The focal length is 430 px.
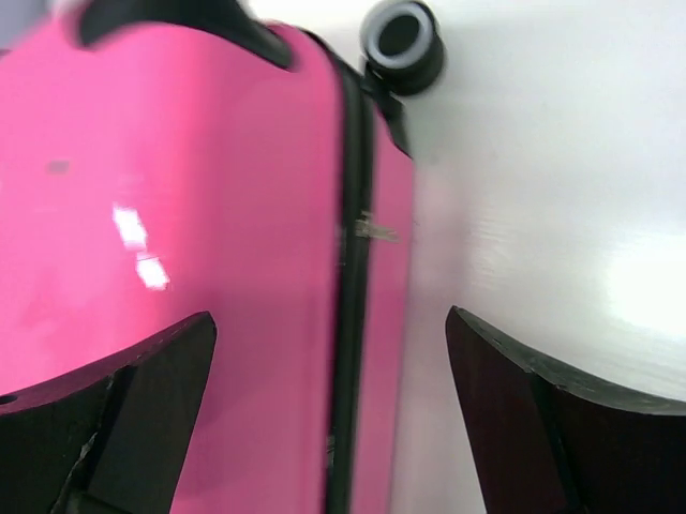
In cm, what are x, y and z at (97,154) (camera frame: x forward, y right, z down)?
(16.2, -9.6, -4.1)

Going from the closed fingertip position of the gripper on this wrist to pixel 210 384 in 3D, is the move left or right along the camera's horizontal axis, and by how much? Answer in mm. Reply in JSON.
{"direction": "left", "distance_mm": 44}

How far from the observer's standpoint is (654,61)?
0.252 m

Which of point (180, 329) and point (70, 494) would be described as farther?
point (180, 329)

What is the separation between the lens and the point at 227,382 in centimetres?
16.0

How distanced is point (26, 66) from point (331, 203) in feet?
0.501

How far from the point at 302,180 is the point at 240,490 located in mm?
131

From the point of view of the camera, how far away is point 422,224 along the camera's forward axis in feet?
1.061

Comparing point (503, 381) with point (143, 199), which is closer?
point (503, 381)

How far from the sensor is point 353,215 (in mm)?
217

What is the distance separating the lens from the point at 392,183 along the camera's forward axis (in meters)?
0.272

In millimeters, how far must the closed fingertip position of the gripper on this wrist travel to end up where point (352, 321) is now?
77

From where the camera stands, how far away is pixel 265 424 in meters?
0.178

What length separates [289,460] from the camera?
192mm

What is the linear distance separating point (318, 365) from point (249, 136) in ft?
0.356

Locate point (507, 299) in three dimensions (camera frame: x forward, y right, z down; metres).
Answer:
(0.294, 0.113, 0.027)

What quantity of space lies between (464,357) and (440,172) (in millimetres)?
216

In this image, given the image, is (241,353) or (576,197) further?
(576,197)

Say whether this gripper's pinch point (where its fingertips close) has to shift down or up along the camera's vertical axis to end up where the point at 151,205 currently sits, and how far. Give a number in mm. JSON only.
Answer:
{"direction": "up", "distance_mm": 39}

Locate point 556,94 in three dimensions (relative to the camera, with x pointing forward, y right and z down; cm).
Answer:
(27.8, 14.0, -11.0)

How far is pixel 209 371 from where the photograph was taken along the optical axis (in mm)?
140

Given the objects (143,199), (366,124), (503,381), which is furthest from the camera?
(366,124)

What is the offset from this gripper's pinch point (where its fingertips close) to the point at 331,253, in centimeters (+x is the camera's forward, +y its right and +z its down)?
(5.6, -0.1, -2.3)

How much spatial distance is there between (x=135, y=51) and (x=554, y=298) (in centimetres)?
26.9

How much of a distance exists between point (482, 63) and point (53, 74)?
262mm

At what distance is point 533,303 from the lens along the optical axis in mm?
286

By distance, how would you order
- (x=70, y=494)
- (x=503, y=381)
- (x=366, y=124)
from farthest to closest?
1. (x=366, y=124)
2. (x=503, y=381)
3. (x=70, y=494)
